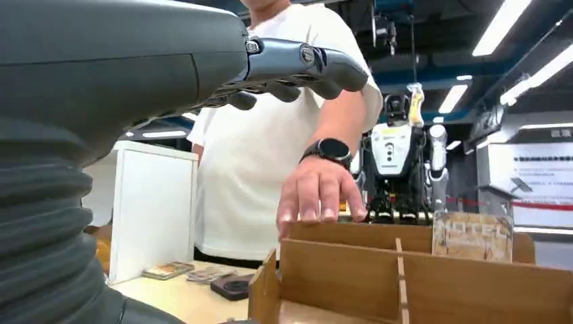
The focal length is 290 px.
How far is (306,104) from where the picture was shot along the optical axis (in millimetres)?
633

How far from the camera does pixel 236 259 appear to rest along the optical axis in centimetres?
64.4

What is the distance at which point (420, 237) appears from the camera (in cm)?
24.3

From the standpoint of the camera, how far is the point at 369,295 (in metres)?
0.225

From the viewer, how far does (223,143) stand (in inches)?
26.24

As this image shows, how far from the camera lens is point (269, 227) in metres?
0.628

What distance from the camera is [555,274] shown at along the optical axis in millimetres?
181

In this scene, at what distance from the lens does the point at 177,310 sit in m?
0.388

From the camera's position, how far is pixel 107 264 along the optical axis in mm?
532
